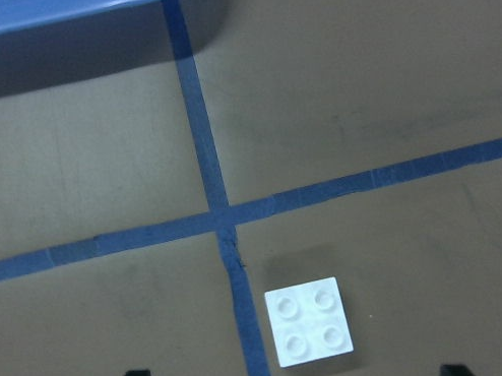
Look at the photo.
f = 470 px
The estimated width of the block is 3.2 cm.
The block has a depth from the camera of 20.3 cm.
